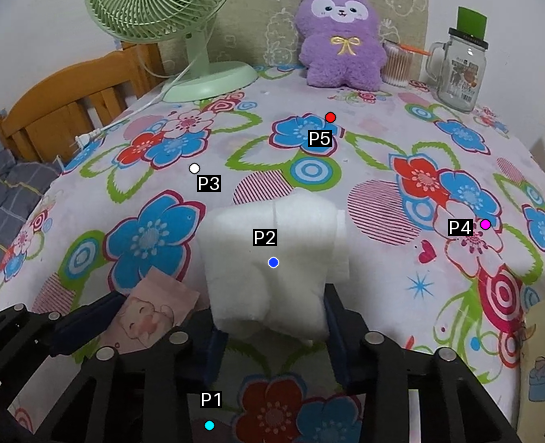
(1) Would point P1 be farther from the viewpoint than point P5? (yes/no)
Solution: No
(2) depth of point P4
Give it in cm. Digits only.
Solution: 15.3
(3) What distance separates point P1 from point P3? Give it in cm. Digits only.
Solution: 19.7
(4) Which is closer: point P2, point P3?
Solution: point P2
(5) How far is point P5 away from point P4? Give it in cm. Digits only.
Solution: 19.9
